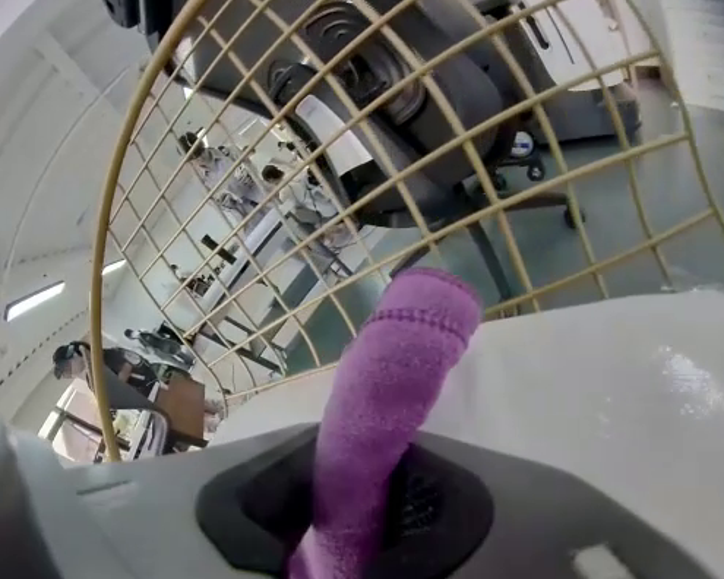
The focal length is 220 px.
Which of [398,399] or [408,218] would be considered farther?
[408,218]

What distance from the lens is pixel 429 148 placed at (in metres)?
0.347

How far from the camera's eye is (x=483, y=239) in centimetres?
57.6

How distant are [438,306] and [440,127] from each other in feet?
1.232

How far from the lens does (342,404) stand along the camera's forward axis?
68 millimetres

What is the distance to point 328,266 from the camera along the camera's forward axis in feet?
3.464

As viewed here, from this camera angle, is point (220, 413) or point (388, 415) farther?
point (220, 413)

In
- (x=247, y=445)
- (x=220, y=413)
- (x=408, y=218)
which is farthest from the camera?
(x=220, y=413)

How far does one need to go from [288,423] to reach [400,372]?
125 mm

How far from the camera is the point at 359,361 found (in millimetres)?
72

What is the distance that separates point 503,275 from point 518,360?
53.1cm

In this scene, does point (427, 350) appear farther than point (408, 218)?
No

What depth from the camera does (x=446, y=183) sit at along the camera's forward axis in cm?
34.8

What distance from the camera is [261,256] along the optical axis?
87.2 cm

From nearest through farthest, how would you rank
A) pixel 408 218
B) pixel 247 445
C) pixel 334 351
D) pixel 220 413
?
1. pixel 247 445
2. pixel 408 218
3. pixel 334 351
4. pixel 220 413

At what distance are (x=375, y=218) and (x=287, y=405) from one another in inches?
18.49

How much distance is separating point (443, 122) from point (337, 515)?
0.459 meters

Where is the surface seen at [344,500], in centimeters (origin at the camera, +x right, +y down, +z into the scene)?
(-0.6, 8.3, 6.4)

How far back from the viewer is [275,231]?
2.923 feet

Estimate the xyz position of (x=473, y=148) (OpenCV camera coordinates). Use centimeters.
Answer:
(5.5, -7.0, 9.6)

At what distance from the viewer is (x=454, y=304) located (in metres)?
0.078

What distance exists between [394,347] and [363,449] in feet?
0.122

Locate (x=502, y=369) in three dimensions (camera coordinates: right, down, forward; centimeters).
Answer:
(6.6, 3.5, 9.0)
